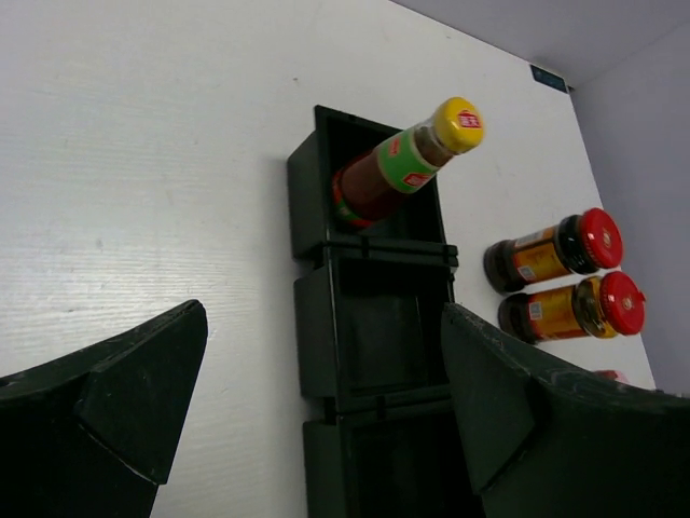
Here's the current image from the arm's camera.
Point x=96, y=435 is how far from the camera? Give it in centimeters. The camera is separated from point x=96, y=435 by 8 cm.
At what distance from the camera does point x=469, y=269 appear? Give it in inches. Relative to the camera, point x=469, y=269 sits at a depth of 20 in.
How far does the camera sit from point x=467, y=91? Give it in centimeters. Along the camera's viewing axis, point x=467, y=91 is 61 cm out.
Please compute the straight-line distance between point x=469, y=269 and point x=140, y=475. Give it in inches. The 3D distance between point x=469, y=269 and point x=140, y=475 comes to 18 in.
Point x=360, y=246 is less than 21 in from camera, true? yes
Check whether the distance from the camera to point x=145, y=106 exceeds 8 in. yes
